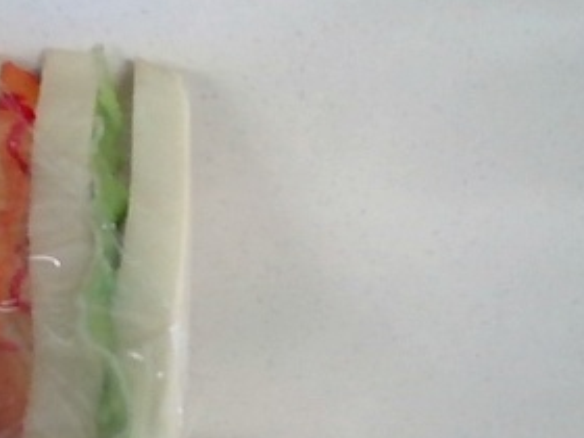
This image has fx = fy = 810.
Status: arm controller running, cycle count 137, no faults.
How far off is point 409,434 from whoever took this picture?
about 22 cm
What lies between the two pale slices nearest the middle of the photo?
A leafy green filling lies between the two pale slices.
Which is nearest the camera out of the point at 493,240 and the sandwich at 44,388?
the sandwich
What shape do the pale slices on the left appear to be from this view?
Long, narrow strips
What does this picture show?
It shows part of a sandwich in clear plastic wrap, with green and orange-red fillings, at the left of a plain whitish surface.
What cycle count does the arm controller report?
137 cycles
